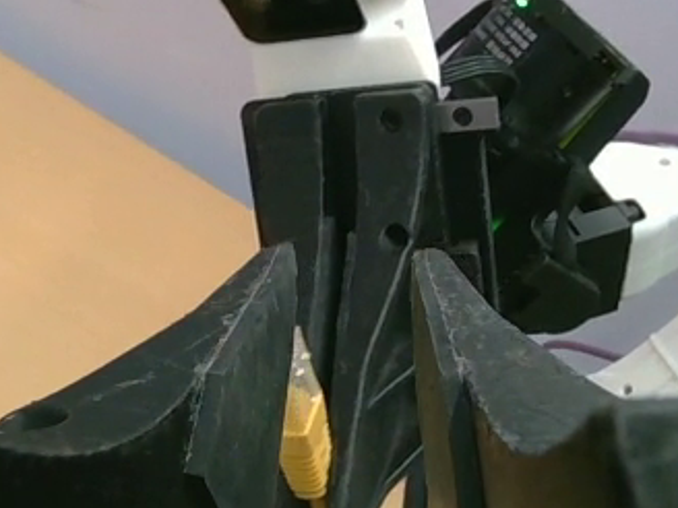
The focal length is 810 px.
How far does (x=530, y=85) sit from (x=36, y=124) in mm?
542

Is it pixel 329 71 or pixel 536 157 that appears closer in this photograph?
pixel 329 71

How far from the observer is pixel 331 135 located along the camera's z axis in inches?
9.14

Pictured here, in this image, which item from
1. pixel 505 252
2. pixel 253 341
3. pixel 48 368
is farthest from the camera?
pixel 48 368

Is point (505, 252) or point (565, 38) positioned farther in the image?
point (505, 252)

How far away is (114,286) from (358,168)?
0.426 m

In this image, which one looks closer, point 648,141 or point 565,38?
point 565,38

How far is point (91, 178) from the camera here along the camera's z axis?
0.699 m

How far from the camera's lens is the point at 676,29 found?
688mm

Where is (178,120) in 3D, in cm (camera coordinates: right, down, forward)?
(-15.9, -13.3, 80.4)

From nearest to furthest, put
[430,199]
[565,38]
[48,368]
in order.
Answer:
1. [430,199]
2. [565,38]
3. [48,368]

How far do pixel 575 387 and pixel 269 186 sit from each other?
160 mm

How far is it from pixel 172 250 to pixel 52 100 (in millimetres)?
204

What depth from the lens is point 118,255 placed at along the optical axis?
64.2cm

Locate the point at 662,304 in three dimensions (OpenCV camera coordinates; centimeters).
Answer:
(33.3, 5.2, 82.3)

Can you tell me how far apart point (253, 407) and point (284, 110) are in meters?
0.142

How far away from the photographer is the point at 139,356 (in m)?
0.096

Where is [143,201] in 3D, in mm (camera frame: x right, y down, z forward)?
(-170, -47, 715)

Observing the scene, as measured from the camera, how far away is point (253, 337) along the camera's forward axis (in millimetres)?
105

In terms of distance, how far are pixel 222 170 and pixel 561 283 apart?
543 mm

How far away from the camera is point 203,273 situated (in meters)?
0.685

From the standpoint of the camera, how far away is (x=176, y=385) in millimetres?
86

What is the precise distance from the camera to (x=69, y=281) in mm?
591
